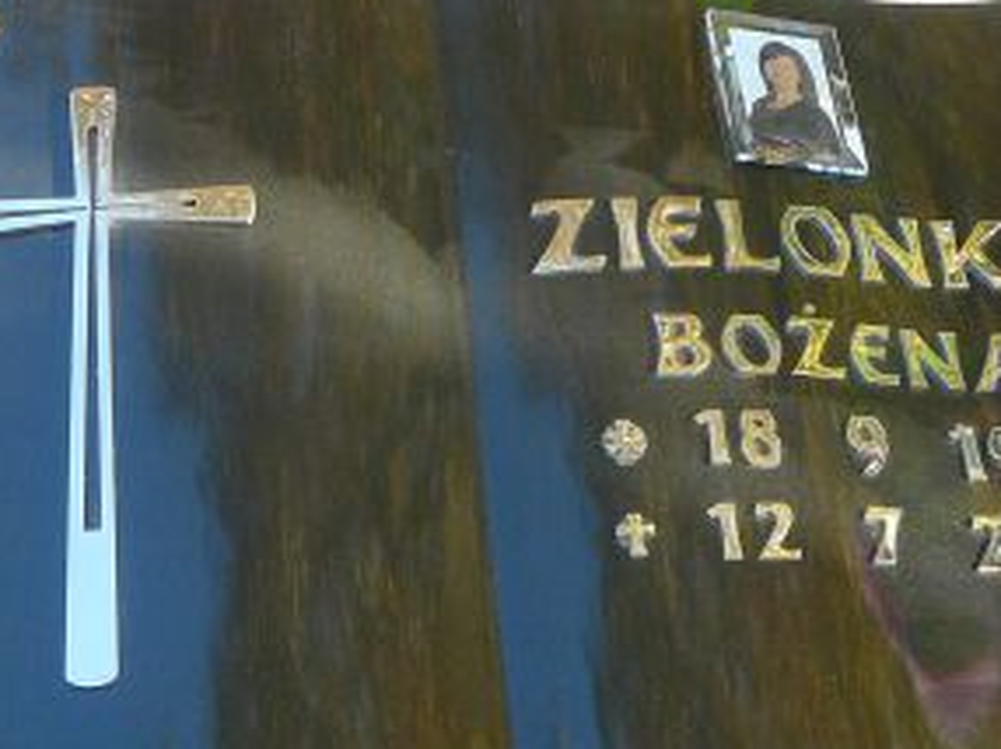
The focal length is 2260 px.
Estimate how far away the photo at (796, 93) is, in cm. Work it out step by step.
Opposite edges: (785, 20), (785, 167)
True size ≈ 9.9 cm
Size in pixels = 167 − 20 = 147 px
Depth = focal length × true size / size in pixels = 2260 × 9.9 / 147 = 152.2 cm
